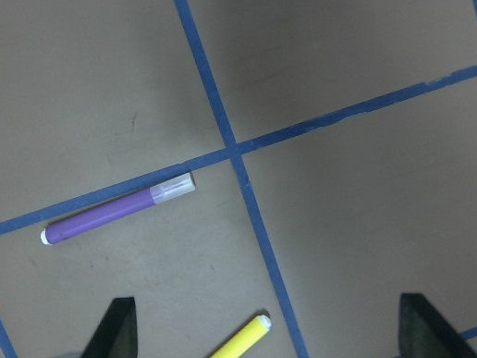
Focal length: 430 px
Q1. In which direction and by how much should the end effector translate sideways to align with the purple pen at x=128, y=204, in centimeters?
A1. Left: 9.6 centimeters.

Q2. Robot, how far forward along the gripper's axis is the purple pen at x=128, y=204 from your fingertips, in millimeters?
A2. 186 millimeters.

